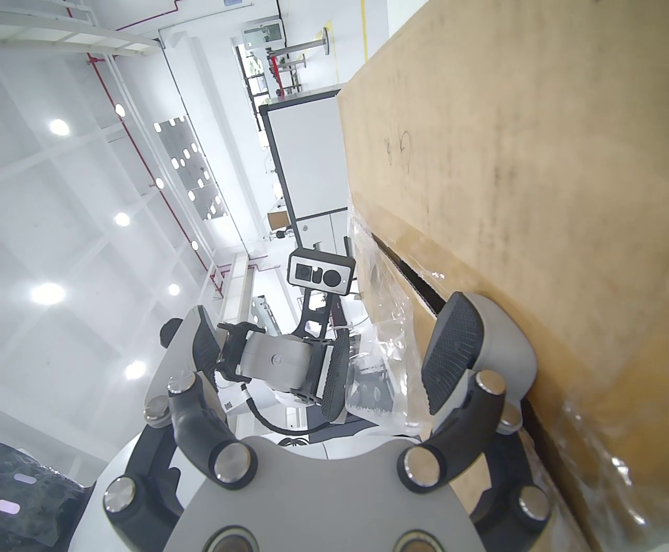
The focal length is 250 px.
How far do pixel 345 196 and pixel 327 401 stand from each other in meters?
0.79

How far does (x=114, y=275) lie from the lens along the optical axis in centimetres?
423.3

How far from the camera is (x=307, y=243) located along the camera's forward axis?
3.147 ft

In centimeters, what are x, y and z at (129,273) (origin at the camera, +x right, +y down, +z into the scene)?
(-377.6, -5.5, 453.2)

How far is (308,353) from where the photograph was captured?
214 millimetres

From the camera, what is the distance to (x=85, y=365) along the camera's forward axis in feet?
11.35

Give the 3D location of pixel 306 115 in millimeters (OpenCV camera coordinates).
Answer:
(-85, -467, 728)

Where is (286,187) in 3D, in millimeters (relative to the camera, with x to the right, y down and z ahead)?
(-160, -288, 830)

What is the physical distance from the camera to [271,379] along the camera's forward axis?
20.9 cm

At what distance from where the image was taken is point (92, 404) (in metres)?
3.41

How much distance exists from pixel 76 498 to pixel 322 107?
1.03 meters

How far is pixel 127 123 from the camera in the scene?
485.5cm

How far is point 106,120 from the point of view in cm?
443.0

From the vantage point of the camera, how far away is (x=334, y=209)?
2.992 ft
